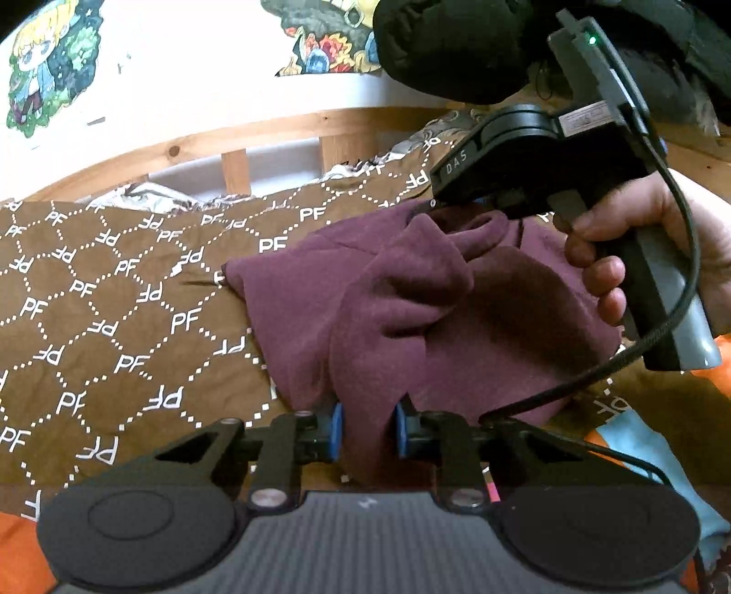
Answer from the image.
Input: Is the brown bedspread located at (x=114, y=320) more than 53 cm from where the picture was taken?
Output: no
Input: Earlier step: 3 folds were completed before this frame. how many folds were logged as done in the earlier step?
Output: 3 folds were completed.
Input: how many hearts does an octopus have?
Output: An octopus has three hearts.
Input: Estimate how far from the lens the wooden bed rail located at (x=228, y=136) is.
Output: 50.8 cm
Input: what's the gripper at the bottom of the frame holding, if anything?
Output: a maroon cloth
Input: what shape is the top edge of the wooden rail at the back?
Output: a gentle curved arch
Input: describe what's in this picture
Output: A gripper pinches a maroon cloth on a bed with a brown PF-patterned cover, while a hand at the right holds a black and grey device marked DAS over the cloth.
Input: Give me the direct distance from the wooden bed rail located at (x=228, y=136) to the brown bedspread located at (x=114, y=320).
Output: 39.1 cm
